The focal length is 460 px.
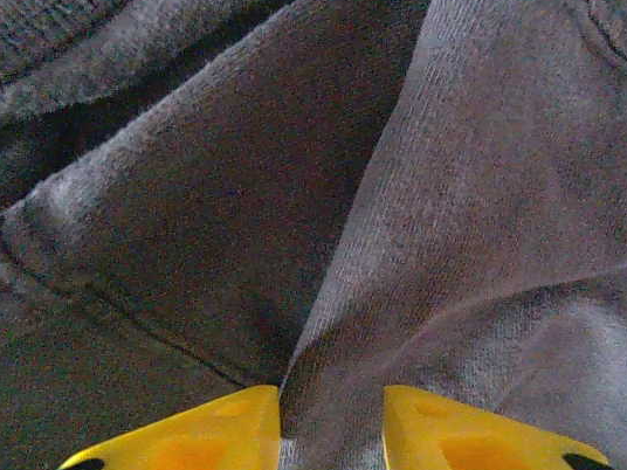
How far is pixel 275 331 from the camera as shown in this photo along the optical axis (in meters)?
0.102

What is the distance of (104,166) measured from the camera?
0.232ft

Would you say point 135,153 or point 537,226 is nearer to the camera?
point 135,153

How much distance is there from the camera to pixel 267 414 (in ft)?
0.257

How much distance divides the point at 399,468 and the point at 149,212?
0.200 feet

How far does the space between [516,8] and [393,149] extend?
0.033m

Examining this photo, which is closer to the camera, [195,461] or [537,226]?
[195,461]

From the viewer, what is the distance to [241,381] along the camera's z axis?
0.332 ft

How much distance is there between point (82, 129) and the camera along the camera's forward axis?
79mm

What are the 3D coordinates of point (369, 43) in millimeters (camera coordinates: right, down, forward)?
(10, -36, 86)

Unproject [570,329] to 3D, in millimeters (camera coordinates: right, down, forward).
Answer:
(64, 23, 111)

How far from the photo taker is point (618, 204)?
99 mm

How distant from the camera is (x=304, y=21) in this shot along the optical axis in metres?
0.080

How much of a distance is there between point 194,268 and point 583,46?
0.289 feet

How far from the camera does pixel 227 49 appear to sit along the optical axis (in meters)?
0.078

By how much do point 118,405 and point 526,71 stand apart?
10.3 centimetres

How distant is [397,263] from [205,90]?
0.146ft

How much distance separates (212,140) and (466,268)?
0.053 meters

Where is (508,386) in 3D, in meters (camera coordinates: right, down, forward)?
(0.047, 0.037, 0.109)

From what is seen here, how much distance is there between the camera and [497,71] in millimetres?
82
